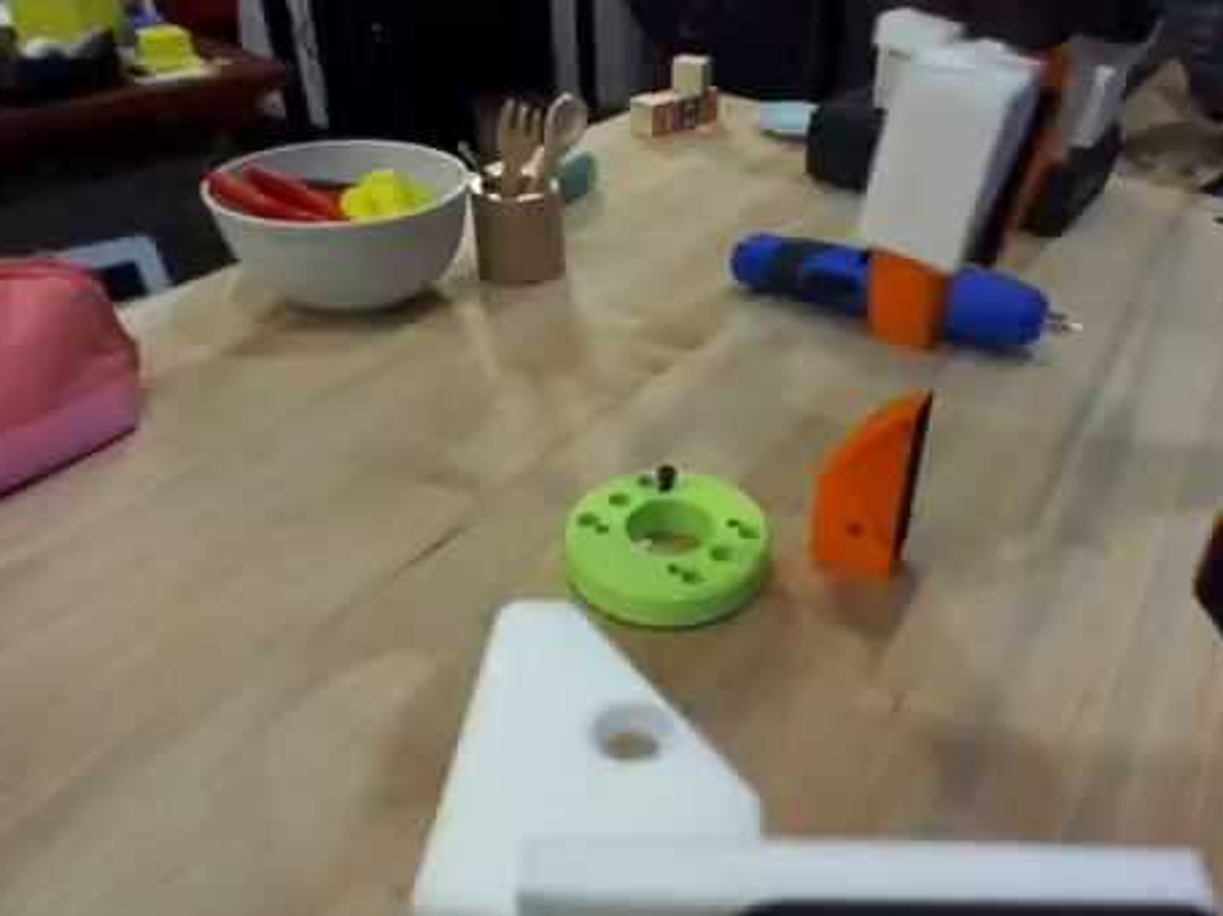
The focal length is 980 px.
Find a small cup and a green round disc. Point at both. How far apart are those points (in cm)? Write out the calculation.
Small cup: pixel (518, 224), depth ≈ 63.1 cm
Green round disc: pixel (666, 550), depth ≈ 43.7 cm
Difference in the image plane ≈ 22.8 cm
Depth difference = 63.1 − 43.7 = 19.4 cm
Distance = √(difference in the image plane² + depth difference²) = √(22.8² + 19.4²) = 29.9 cm
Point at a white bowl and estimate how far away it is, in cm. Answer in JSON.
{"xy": [338, 265], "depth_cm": 55.9}
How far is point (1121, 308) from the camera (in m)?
0.681
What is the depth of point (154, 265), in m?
1.404
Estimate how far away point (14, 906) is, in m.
0.294
